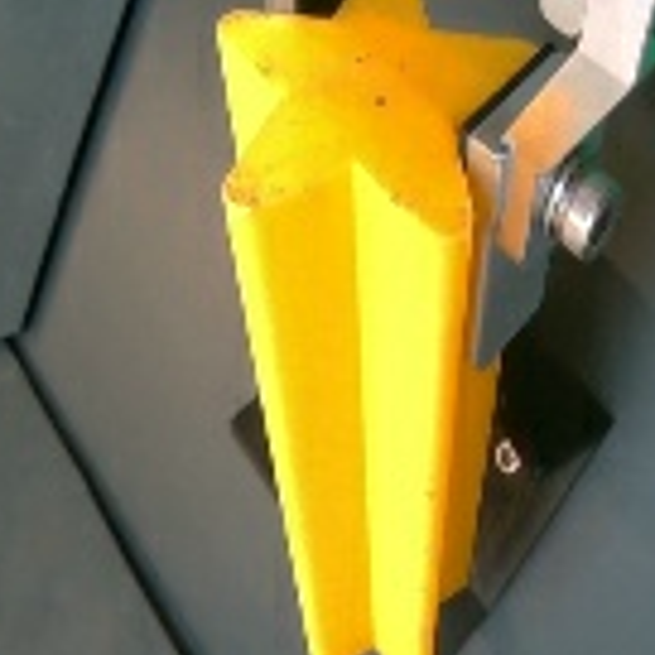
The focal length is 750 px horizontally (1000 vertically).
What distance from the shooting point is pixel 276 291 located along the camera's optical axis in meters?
0.12

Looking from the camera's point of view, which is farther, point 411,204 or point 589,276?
point 589,276

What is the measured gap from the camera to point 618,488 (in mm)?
268

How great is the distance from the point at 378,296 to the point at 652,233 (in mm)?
172

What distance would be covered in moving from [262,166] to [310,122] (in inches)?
0.46

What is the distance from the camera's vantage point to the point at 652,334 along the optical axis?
25.9 centimetres

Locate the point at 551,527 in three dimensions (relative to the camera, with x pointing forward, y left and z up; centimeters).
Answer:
(28.4, -8.7, -5.8)

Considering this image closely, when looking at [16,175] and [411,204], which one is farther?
[16,175]

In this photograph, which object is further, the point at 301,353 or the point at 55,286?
the point at 55,286

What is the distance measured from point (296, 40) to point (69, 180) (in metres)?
0.34

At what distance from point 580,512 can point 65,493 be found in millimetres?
298

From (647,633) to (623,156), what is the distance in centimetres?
13.0

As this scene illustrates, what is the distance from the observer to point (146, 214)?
1.346 ft

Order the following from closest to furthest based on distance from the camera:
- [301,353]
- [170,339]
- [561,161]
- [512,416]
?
[561,161], [301,353], [512,416], [170,339]

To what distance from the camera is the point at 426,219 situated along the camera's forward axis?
0.352 ft

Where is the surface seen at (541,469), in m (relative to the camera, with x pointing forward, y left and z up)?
(0.214, -0.063, -0.031)

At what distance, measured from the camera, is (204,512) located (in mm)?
396

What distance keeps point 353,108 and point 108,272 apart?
333 millimetres

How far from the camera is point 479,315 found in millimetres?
126

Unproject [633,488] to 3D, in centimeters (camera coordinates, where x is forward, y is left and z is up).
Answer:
(26.5, -11.2, -4.4)

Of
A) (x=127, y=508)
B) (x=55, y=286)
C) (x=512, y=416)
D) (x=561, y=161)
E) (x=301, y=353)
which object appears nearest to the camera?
(x=561, y=161)

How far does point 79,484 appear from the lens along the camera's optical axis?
1.455ft

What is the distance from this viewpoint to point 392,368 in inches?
5.17
